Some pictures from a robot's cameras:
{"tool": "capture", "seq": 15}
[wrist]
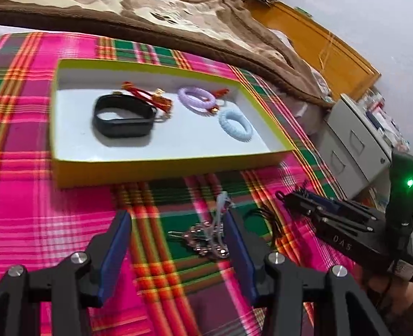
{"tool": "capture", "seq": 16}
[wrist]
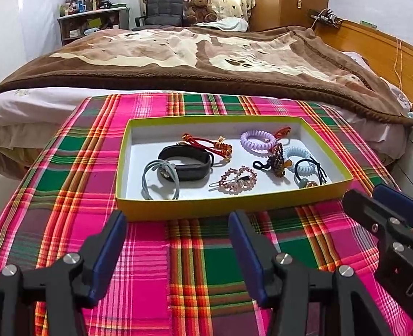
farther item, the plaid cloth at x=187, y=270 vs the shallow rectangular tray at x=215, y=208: the shallow rectangular tray
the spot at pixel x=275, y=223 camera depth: 0.23 m
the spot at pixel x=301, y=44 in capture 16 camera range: 1.36 m
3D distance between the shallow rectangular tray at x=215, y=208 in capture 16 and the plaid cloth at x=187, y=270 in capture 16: 0.07 m
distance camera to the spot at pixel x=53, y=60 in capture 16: 0.62 m
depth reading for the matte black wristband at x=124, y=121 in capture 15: 0.19 m
